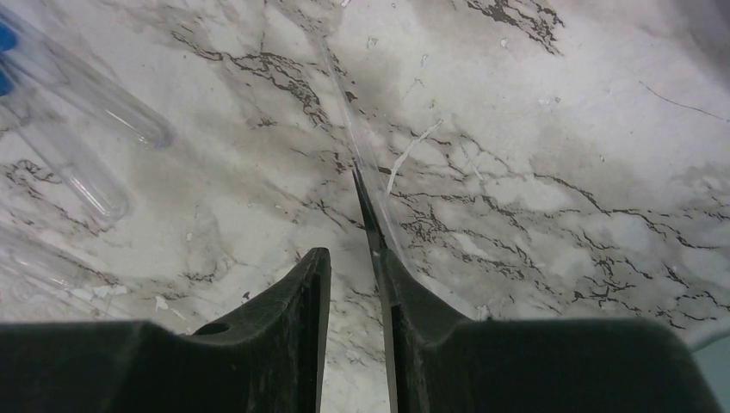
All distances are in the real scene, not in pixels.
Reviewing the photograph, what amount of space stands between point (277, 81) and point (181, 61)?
3.9cm

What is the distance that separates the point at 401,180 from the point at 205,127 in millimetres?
85

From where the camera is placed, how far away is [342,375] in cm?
19.5

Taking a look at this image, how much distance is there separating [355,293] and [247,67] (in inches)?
4.30

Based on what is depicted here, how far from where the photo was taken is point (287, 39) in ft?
0.463

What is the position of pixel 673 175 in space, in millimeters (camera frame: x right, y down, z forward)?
(122, -13, 147)

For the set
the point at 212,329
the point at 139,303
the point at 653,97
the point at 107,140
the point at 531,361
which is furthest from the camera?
the point at 139,303

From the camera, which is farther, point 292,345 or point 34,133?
point 34,133

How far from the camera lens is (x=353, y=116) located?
149mm

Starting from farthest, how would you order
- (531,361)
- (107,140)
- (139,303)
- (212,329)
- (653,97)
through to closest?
(139,303) → (107,140) → (653,97) → (212,329) → (531,361)

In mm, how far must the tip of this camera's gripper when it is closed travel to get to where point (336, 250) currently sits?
23

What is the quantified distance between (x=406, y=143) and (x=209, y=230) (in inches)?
3.86

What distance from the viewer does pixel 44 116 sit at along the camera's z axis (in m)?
0.159

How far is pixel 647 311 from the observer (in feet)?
0.554

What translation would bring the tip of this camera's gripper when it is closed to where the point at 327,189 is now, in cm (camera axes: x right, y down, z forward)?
(-1.2, -2.7, 1.1)

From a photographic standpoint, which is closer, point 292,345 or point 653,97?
point 292,345

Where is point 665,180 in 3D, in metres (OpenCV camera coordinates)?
(0.120, -0.011, 0.148)

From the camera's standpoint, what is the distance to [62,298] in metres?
0.192

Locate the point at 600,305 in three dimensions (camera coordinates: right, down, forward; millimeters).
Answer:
(107, 44, 170)

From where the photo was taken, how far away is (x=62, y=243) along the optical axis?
0.181 meters

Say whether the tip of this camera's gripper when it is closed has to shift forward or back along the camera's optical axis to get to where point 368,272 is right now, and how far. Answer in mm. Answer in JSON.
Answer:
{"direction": "forward", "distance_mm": 24}

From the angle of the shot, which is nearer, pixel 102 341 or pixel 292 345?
pixel 102 341

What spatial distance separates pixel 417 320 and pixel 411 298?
0.016 metres

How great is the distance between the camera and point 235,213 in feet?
0.551

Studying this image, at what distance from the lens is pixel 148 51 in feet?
0.481

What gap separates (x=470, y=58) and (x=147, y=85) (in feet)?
0.423

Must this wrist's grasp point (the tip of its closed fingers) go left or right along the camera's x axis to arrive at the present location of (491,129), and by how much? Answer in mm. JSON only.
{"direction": "right", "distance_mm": 54}
